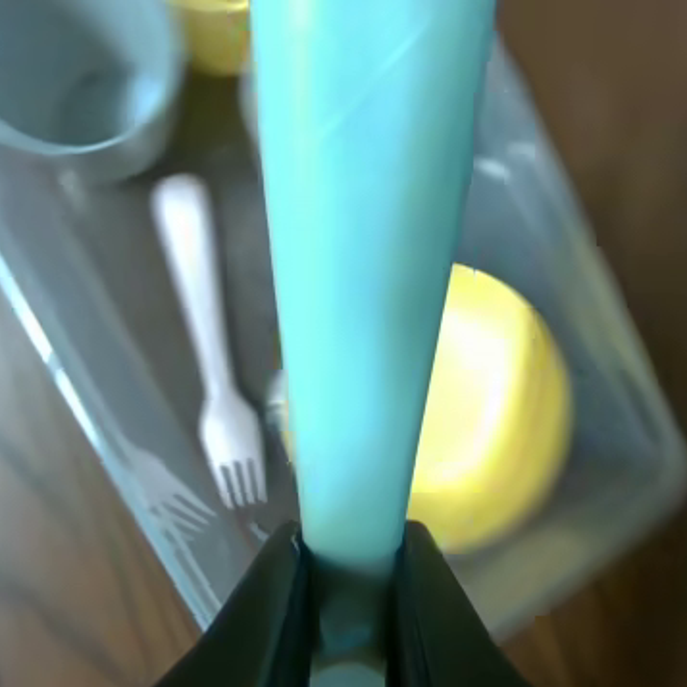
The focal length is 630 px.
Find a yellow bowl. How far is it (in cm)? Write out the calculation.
Position in the image: (497, 416)
Edge pixels: (475, 547), (520, 297)
Apparent size = sqrt((520 - 475)^2 + (547 - 297)^2) = 254 px
Real size ≈ 10.4 cm
Distance from the camera = focal length * real size / apparent size = 630 * 10.4 / 254 = 25.8 cm
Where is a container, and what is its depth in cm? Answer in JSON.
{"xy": [66, 239], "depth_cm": 29.4}
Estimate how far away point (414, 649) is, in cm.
6.1
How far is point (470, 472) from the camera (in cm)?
25.5
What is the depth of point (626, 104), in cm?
34.6
